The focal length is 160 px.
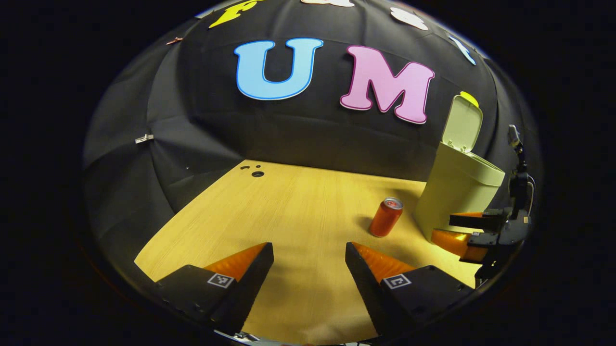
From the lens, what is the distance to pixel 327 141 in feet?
1.938

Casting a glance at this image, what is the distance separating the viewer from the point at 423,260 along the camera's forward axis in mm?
267

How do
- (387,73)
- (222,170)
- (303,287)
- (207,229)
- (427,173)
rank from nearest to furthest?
(303,287) → (207,229) → (387,73) → (427,173) → (222,170)

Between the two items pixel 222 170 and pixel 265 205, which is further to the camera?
pixel 222 170

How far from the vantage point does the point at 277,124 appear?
0.563m

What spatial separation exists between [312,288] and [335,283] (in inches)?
1.91

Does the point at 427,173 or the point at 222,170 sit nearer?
the point at 427,173

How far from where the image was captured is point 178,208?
50.7cm

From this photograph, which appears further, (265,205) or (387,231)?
(265,205)

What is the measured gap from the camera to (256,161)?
0.731 meters

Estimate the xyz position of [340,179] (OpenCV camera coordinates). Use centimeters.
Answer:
(13.2, 0.8, 63.7)

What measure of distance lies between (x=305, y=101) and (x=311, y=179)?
34.4 cm

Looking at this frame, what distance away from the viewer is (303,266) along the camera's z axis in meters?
0.278

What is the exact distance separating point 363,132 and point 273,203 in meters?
0.437

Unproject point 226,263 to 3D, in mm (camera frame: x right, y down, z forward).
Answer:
(-66, 78, 94)

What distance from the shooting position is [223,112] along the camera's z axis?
1.719 feet

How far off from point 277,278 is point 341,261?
14.6 cm

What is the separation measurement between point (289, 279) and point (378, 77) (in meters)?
0.710

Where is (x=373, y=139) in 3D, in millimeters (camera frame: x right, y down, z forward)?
(255, -175, 553)

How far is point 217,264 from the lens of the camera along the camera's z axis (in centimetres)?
8.9

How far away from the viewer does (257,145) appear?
63.9 cm

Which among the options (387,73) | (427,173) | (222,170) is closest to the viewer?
(387,73)

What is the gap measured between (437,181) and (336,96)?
0.456 m
